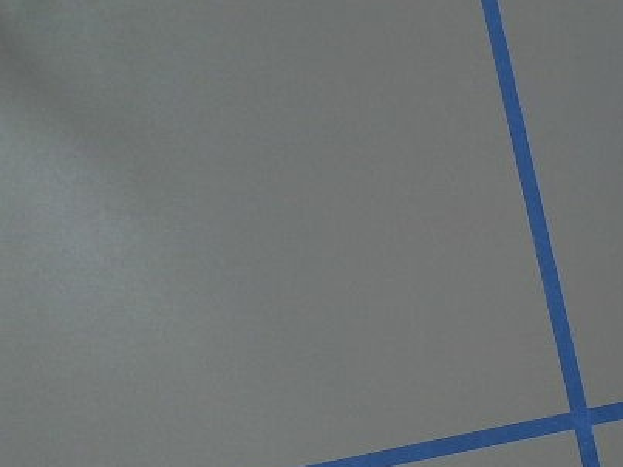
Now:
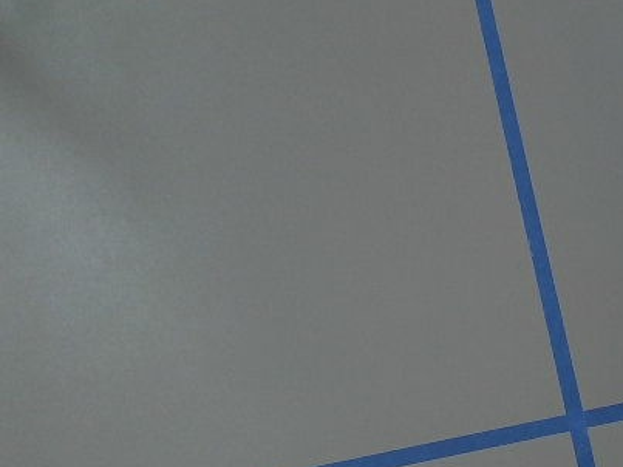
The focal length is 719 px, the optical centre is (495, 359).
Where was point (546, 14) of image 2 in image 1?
[551, 11]
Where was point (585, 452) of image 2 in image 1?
[589, 450]
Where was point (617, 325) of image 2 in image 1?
[621, 323]
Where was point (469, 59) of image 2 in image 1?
[473, 56]
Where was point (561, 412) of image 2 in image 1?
[566, 409]
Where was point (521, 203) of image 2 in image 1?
[526, 200]
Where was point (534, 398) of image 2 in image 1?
[537, 395]
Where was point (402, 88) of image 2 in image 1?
[407, 85]
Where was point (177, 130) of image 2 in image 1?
[180, 126]
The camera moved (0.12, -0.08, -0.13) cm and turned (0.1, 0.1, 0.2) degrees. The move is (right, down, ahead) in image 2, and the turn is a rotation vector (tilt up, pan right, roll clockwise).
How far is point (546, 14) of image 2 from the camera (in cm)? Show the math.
Match in image 1: (551, 11)
Lens distortion: small
Without the rotation = (551, 11) rotated by (-0.1, -0.1, -0.2) degrees = (548, 12)
Parallax in x = 548 - 546 = 2 px, too small to triangulate
Estimated depth: about 45.7 cm
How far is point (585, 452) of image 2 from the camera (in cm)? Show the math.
Match in image 1: (589, 450)
Lens distortion: small
Without the rotation = (589, 450) rotated by (-0.1, -0.1, -0.2) degrees = (588, 451)
Parallax in x = 588 - 585 = 3 px, too small to triangulate
Estimated depth: about 41.8 cm
